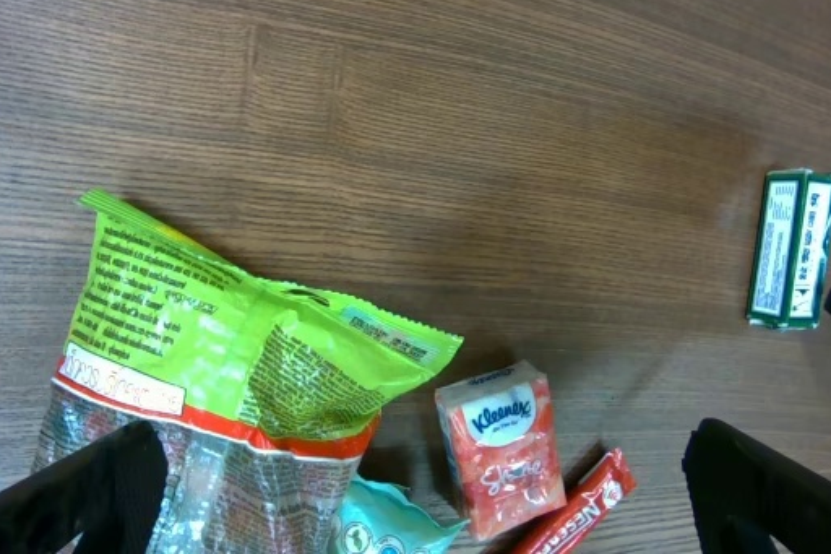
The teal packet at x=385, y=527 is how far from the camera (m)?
0.232 meters
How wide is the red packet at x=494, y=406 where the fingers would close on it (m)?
0.051 meters
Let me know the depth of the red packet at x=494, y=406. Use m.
0.243 meters
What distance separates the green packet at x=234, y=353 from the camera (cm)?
18.3 centimeters
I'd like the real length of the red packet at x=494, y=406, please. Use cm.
7.4 centimeters
